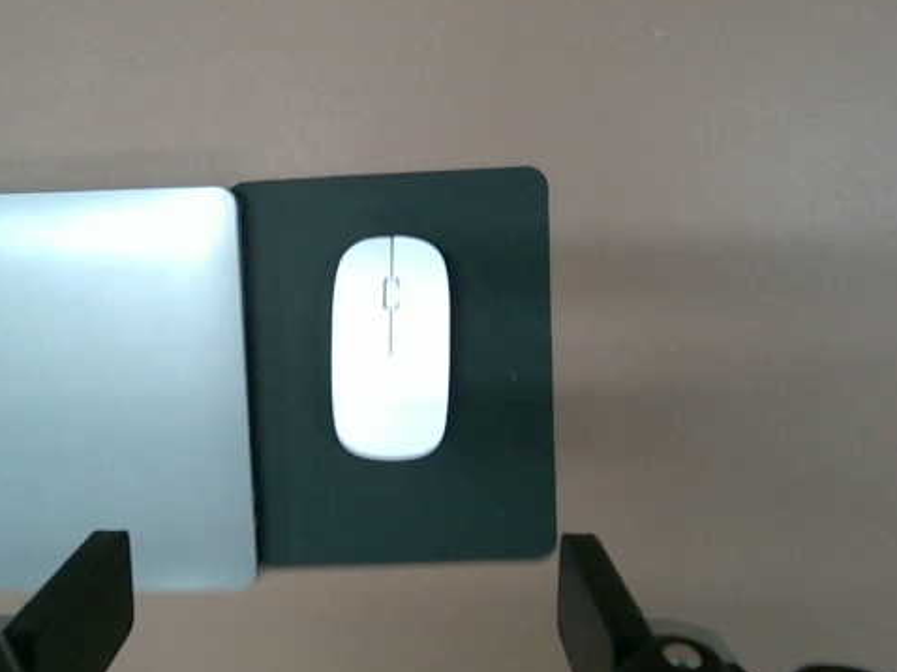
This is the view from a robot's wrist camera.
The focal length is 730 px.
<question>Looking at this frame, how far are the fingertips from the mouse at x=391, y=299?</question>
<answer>0.208 metres</answer>
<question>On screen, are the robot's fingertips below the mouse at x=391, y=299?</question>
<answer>yes</answer>
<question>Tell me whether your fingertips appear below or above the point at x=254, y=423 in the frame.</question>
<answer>below</answer>
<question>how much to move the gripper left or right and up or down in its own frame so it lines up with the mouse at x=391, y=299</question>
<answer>0.010 metres to the right / 0.045 metres up</answer>
